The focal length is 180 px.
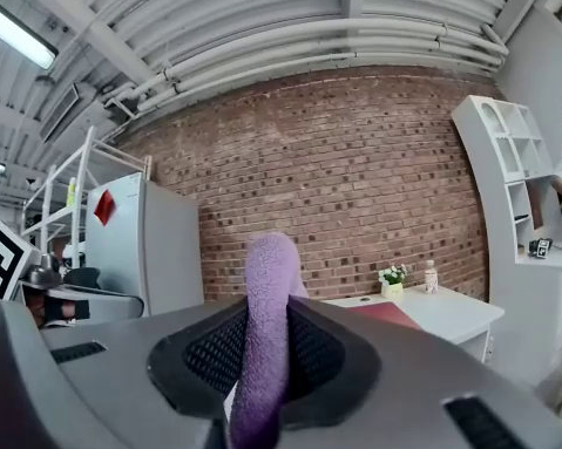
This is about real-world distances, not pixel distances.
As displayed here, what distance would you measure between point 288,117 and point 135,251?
130.6 centimetres

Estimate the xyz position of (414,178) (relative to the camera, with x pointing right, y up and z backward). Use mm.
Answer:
(939, 299, -1059)

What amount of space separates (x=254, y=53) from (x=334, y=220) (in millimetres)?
1436

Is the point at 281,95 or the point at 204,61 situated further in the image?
the point at 281,95

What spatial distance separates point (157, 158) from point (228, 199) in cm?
89.3

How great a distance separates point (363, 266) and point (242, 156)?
3.725 feet

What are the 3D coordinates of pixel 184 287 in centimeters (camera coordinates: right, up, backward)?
(-56.5, -38.7, -95.4)

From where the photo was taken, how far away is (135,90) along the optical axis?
99.0 centimetres

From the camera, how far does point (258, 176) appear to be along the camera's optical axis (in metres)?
1.21

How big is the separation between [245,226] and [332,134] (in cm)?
90.9

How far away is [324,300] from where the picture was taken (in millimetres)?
1086

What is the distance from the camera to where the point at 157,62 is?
1061 mm

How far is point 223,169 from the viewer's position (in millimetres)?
1256

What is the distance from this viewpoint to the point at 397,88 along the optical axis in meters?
1.11

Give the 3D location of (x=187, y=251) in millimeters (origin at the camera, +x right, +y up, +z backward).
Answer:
(-582, -177, -1024)

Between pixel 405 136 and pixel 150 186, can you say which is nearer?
pixel 150 186

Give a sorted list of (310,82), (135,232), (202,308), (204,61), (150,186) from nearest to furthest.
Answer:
(202,308) < (135,232) < (150,186) < (204,61) < (310,82)

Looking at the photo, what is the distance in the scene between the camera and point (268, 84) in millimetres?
1270

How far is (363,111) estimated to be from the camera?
1.14 metres

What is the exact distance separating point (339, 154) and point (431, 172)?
2.293 feet

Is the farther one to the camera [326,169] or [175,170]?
[175,170]

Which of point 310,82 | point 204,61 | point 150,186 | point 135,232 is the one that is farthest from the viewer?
point 310,82

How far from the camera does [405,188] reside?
1.07 metres
